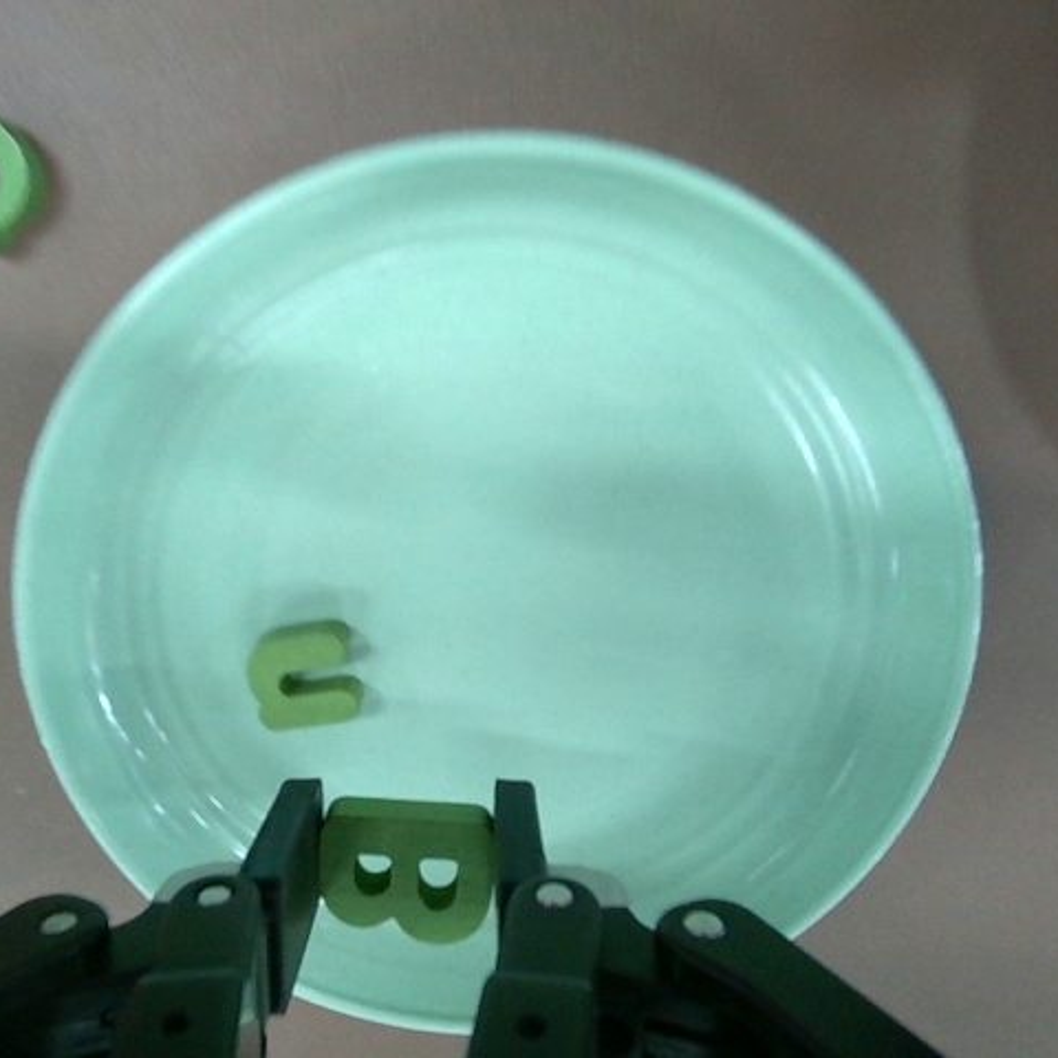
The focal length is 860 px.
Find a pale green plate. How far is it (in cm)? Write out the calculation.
Location: (532, 408)
Edges: (27, 492), (979, 554)
Size in the image = sqrt((979 - 27)^2 + (554 - 492)^2) = 954 px
Physical size: about 18.6 cm
Depth = focal length * physical size / size in the image = 860 * 18.6 / 954 = 16.8 cm
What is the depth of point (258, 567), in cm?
19.3
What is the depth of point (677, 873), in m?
0.212
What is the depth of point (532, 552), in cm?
19.2
